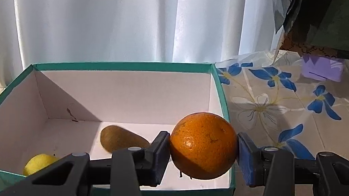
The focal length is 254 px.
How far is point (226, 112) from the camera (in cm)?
24.2
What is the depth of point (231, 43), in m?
0.576
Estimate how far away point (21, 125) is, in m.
0.297
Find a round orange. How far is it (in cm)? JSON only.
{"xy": [203, 145], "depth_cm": 11.3}
